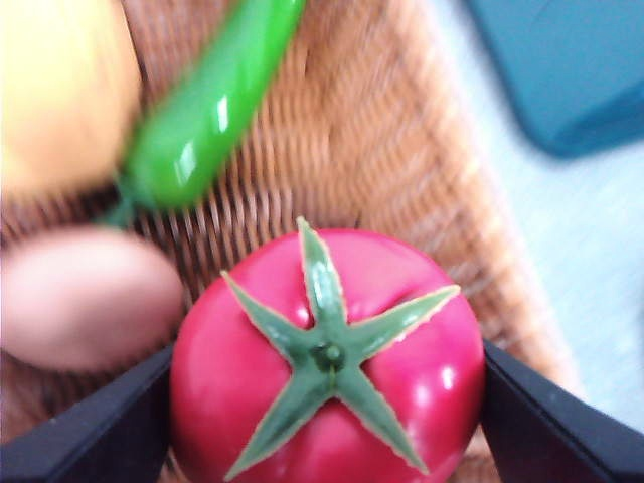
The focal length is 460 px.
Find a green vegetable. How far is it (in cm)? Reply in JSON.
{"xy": [182, 145], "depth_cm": 17.9}
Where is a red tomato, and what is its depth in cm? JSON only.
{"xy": [228, 376], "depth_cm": 10.0}
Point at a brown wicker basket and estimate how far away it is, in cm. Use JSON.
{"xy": [356, 141], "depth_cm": 20.1}
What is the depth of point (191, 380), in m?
0.10
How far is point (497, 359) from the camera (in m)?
0.11
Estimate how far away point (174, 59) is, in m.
0.23
